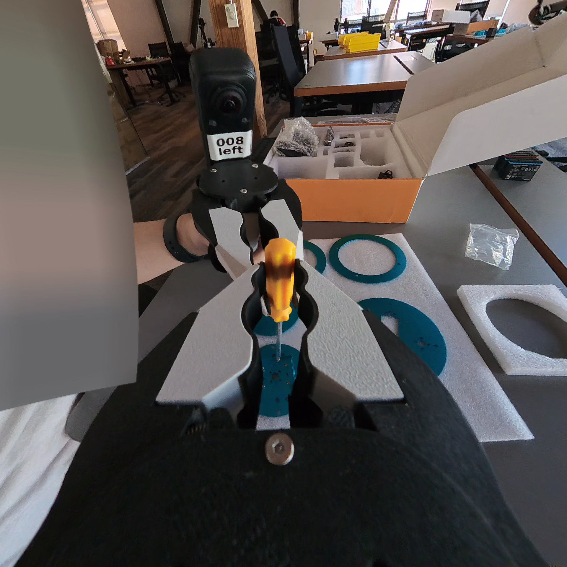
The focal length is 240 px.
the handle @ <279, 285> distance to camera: 14.5 centimetres
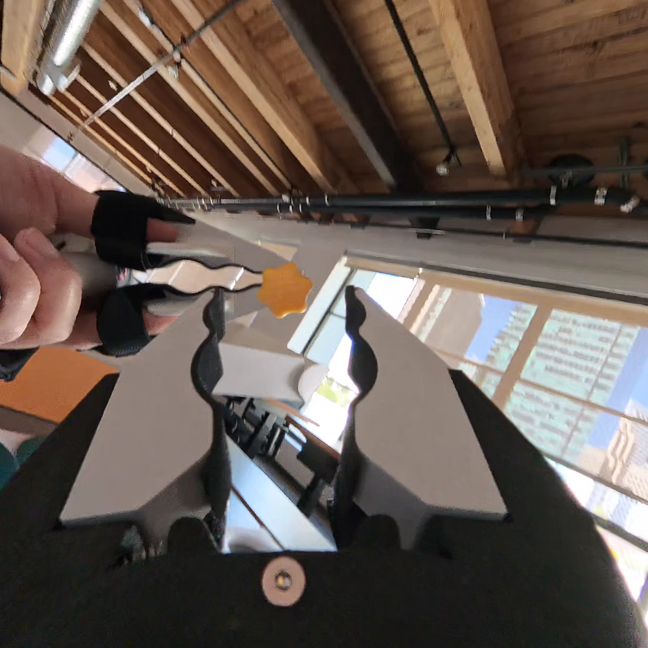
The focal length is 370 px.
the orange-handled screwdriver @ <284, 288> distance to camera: 11.3 centimetres
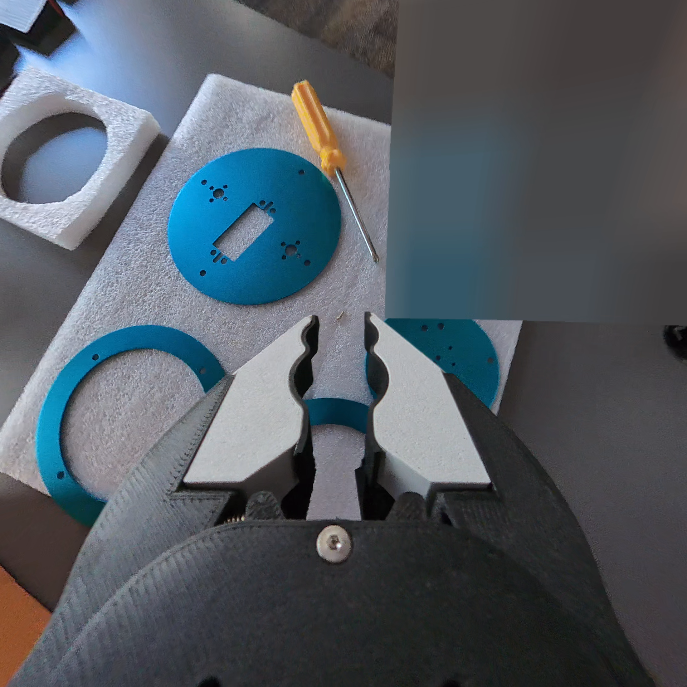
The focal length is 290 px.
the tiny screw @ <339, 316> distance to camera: 18.7 centimetres
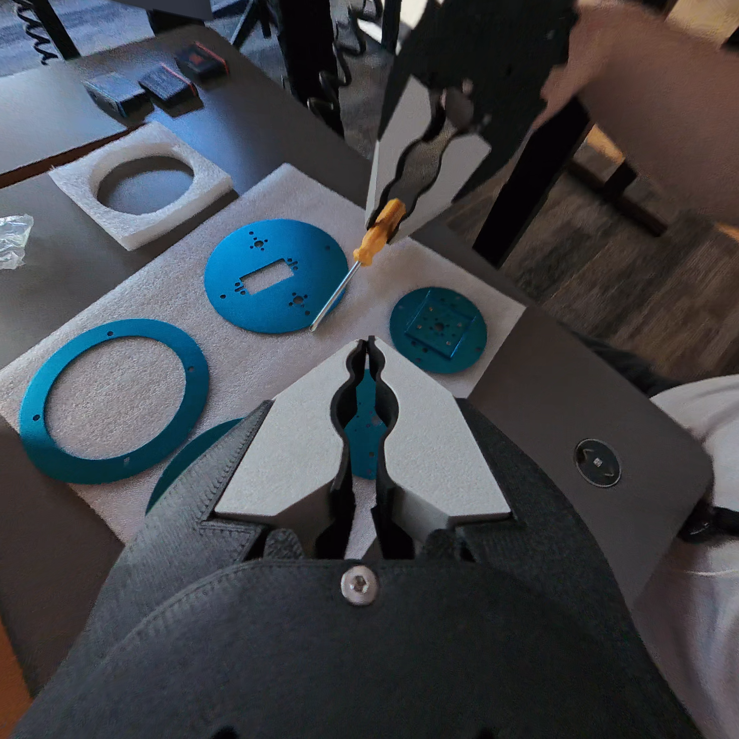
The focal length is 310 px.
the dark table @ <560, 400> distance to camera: 24.3 centimetres
